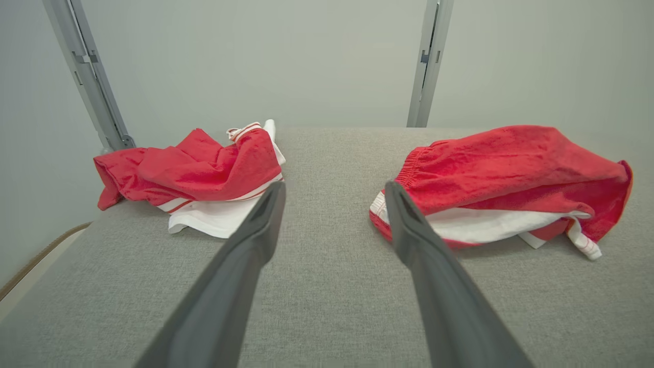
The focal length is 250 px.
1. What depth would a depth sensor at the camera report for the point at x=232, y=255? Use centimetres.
7.1
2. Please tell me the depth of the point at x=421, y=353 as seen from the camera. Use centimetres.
19.1
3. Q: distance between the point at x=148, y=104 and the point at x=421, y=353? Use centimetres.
96.6
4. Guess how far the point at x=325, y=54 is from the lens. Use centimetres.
75.2
